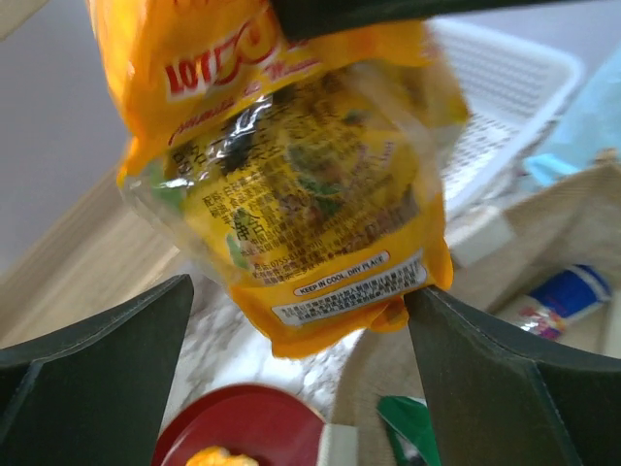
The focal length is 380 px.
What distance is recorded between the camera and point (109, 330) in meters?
0.092

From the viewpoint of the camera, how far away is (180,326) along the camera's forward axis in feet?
0.449

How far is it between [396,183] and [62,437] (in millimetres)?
93

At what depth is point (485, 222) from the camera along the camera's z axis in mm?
232

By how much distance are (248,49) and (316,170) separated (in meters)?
0.032

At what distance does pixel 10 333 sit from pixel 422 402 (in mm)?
418

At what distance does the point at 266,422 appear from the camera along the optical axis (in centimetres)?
47.1

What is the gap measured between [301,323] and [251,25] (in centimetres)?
8.3

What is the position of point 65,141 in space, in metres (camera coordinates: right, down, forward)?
(-0.322, -0.125, 0.488)

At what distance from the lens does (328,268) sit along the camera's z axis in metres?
0.105

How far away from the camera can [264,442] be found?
461 millimetres

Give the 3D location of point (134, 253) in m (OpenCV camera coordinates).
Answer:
(-0.182, 0.016, 0.385)

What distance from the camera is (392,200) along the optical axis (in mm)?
103

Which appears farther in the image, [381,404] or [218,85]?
[381,404]

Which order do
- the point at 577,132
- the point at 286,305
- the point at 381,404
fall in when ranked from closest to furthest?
the point at 286,305, the point at 381,404, the point at 577,132

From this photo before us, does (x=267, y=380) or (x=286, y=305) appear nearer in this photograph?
(x=286, y=305)

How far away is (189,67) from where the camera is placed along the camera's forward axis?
8.1 centimetres
